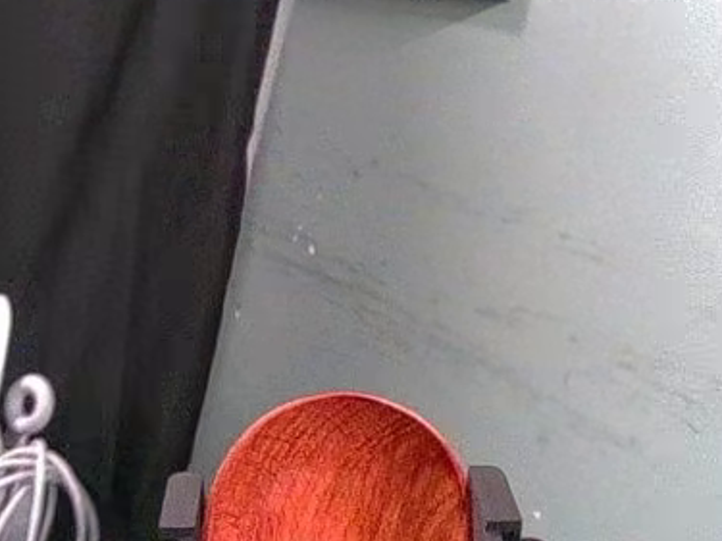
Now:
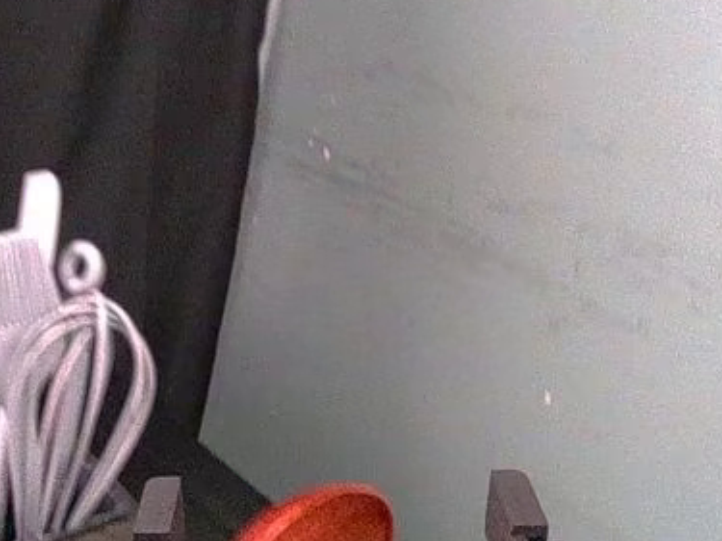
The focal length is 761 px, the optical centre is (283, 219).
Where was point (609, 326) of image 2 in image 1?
[600, 442]
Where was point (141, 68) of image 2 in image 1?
[126, 159]
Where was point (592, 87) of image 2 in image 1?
[579, 195]
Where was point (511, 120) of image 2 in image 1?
[498, 224]
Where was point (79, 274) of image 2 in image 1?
[27, 410]
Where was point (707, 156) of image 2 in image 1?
[698, 270]
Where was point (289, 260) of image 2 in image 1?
[271, 358]
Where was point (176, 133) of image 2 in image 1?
[159, 225]
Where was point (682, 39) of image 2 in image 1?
[669, 151]
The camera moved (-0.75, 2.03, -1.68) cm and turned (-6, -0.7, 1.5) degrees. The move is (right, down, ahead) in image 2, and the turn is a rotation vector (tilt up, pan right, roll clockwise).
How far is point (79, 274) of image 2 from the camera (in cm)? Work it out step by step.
In image 1: (27, 410)
Lens distortion: small
With the camera's turn undone = (27, 410) rotated by (6, 0.7, -1.5) degrees = (46, 333)
Disparity in y = 333 - 274 = 59 px
Pixels from centre = 333 - 219 = 114 px
Depth = (focal length · move down - pixels from centre · move ahead) / disparity = (761 · 2.03 - 114 · (-1.68)) / 59 = (1544.83 - (-191.52)) / 59 = 1736.35 / 59 = 29.4 cm
